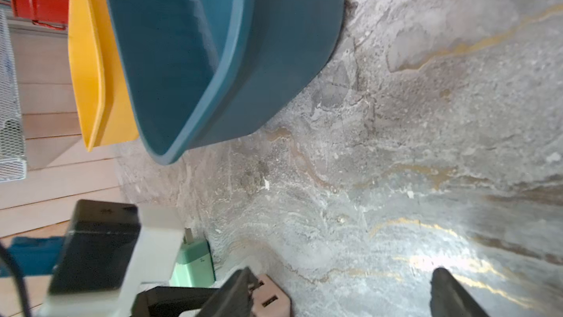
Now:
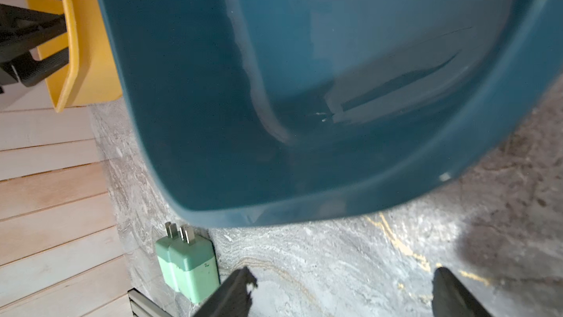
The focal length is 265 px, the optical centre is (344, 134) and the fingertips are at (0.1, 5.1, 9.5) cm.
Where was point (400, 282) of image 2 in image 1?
[324, 212]
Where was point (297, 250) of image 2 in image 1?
[263, 218]
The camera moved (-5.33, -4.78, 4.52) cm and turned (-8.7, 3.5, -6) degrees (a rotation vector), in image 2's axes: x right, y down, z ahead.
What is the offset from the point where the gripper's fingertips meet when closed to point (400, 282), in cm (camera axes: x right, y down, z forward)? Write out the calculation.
Same point in image 1: (324, 212)
Lens distortion: small
Corrected for the turn = (324, 212) rotated by (8.7, -3.5, 6) degrees = (303, 167)
Parallax in y = 167 - 282 = -115 px
Pixels from centre = 167 - 134 = 33 px
Depth = (focal length * move down - pixels from centre * move ahead) / parallax = (265 * (-4.78) - 33 * 4.52) / (-115) = (-1266.7 - 149.16) / (-115) = -1415.86 / (-115) = 12.3 cm
Right of the camera: about 2.6 cm
Down from the camera: about 6.4 cm
Offset = (right, down, depth) - fingertips = (2.6, 6.4, 12.3) - (0.1, 5.1, 9.5) = (2.5, 1.3, 2.8) cm
Would closing now pinch that exact spot? no
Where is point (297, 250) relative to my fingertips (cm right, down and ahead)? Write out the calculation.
Same point in image 1: (263, 218)
Lens distortion: small
Corrected for the turn = (263, 218) rotated by (8.7, -3.5, 6) degrees = (242, 167)
Parallax in y = 167 - 250 = -83 px
Pixels from centre = 167 - 134 = 33 px
Depth = (focal length * move down - pixels from centre * move ahead) / parallax = (265 * (-4.78) - 33 * 4.52) / (-83) = (-1266.7 - 149.16) / (-83) = -1415.86 / (-83) = 17.1 cm
Right of the camera: about -3.0 cm
Down from the camera: about 7.0 cm
Offset = (right, down, depth) - fingertips = (-3.0, 7.0, 17.1) - (0.1, 5.1, 9.5) = (-3.1, 1.9, 7.6) cm
Would closing now pinch that exact spot? no
